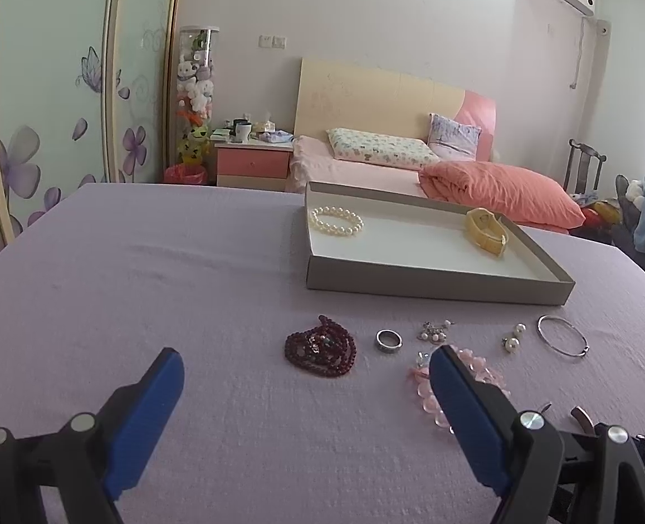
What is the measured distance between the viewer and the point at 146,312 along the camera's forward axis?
25.0 cm

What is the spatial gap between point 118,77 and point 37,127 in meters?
0.624

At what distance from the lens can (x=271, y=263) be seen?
340 mm

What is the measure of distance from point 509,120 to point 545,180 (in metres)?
1.324

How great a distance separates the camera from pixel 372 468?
17.1 centimetres

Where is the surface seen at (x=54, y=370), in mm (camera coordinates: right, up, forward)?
(-190, -77, 179)

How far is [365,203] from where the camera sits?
48.4 cm

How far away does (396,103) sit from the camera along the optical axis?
211.0cm

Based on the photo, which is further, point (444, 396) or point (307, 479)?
point (307, 479)

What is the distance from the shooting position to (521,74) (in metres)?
2.097

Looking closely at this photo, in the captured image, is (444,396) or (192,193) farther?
(192,193)

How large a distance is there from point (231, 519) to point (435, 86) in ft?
8.258

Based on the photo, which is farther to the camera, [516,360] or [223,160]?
[223,160]

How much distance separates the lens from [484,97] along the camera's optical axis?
7.029 ft

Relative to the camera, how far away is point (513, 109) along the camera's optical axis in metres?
2.253

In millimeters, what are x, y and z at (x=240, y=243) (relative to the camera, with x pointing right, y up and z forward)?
(-89, 21, 365)

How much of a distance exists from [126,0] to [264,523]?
1.836 m
